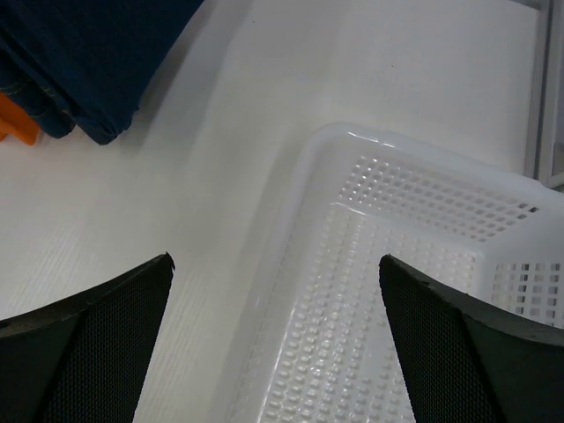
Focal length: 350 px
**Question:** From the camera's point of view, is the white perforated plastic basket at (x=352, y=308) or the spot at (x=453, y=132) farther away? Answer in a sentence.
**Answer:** Between the spot at (x=453, y=132) and the white perforated plastic basket at (x=352, y=308), the object deeper in the scene is the spot at (x=453, y=132).

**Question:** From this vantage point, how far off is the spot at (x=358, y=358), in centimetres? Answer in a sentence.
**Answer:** Relative to the camera, the spot at (x=358, y=358) sits at a depth of 34.2 centimetres.

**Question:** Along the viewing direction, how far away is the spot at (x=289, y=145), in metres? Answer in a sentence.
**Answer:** The spot at (x=289, y=145) is at a depth of 0.395 metres.

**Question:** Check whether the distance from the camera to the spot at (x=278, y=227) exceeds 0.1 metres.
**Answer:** Yes

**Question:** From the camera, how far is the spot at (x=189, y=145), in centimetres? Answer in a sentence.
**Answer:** The distance from the camera to the spot at (x=189, y=145) is 38.6 centimetres.

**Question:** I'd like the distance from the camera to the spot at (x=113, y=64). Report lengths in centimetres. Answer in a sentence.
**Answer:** Looking through the camera, the spot at (x=113, y=64) is about 24.9 centimetres away.

